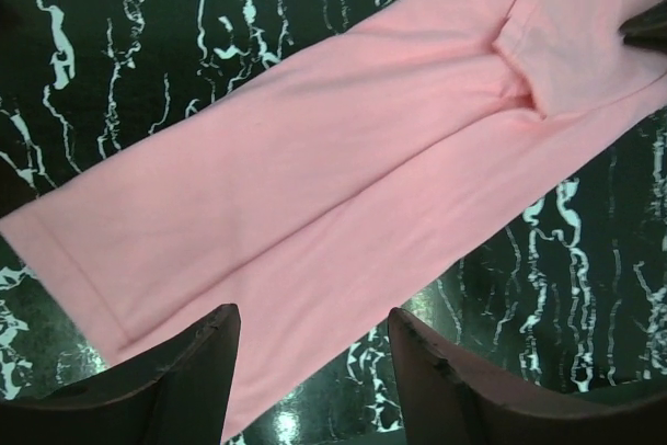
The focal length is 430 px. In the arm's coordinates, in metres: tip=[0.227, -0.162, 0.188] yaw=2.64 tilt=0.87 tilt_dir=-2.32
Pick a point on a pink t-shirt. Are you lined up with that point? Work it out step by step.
Pink t-shirt: pixel (329, 162)
Spot straight below the gripper: (247, 282)
Gap right in the picture ~ 0.061 m
Gap up in the picture ~ 0.092 m
Picture right, in the arm's axes = (cos(yaw), sin(yaw)) = (cos(2.64), sin(2.64)) = (-0.877, 0.481)
Picture up, in the arm's axes = (-sin(yaw), cos(yaw)) = (-0.481, -0.877)
Move = gap right * picture right + gap up * picture up = 0.061 * (-0.877, 0.481) + 0.092 * (-0.481, -0.877) = (-0.098, -0.051) m
New position = tip + move = (0.227, -0.162) + (-0.098, -0.051) = (0.129, -0.213) m
Length of the move = sqrt((-0.098)**2 + (-0.051)**2) = 0.110 m
Lined up (within 0.02 m)? 0.110 >= 0.02, so no
